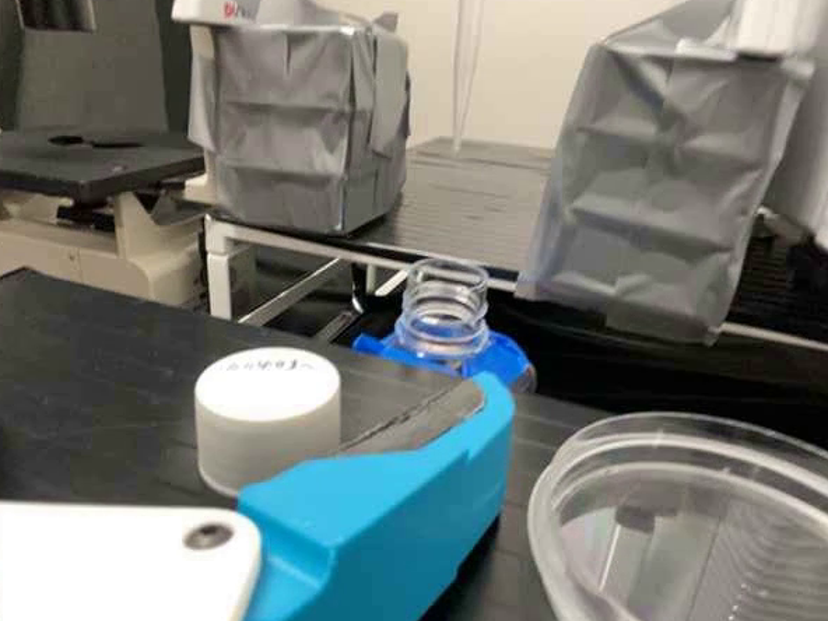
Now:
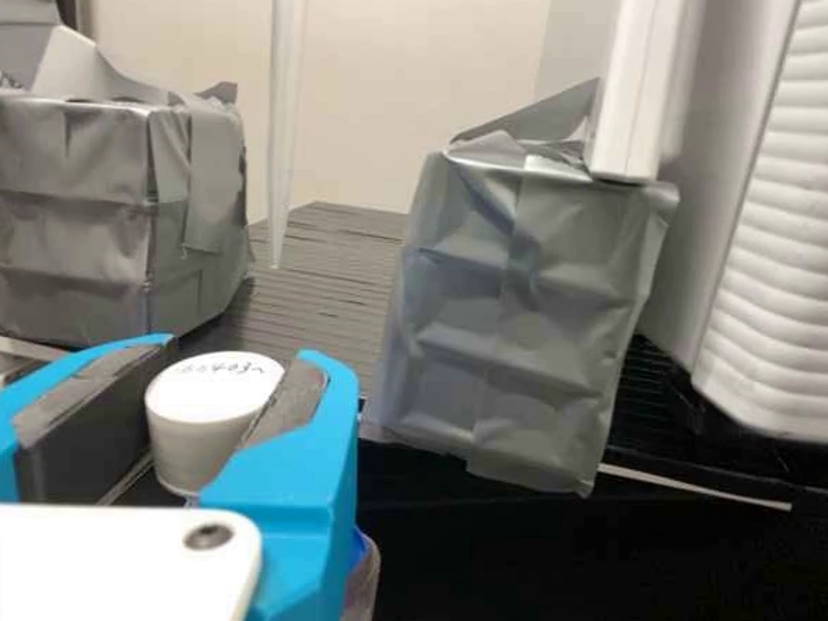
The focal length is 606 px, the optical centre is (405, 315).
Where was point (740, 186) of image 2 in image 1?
out of view
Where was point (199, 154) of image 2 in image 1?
[380, 71]
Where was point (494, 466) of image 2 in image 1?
[631, 317]
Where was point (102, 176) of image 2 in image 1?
[314, 87]
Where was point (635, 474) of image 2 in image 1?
[758, 333]
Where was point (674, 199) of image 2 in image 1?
[809, 71]
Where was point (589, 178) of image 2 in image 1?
[732, 56]
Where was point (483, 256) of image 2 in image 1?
[634, 131]
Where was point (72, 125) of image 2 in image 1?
[292, 46]
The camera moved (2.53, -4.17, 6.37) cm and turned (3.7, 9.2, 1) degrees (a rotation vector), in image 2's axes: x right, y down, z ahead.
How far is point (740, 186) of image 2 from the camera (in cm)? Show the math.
In image 1: out of view, so can't triangulate
Depth by eye ~ 20.8 cm
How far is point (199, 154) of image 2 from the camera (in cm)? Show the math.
In image 1: (380, 71)
Lens distortion: small
Corrected for the turn = (380, 71) rotated by (-3.7, -9.2, -1) degrees = (279, 112)
Shift in x = 279 - 199 = 80 px
Pixels from centre = 279 - 405 = -126 px
Depth = (focal length * move right - pixels from centre * move ahead) / shift = (606 * 2.53 - (-126) * 6.37) / 80 = (1533.18 - (-802.62)) / 80 = 2335.8 / 80 = 29.2 cm
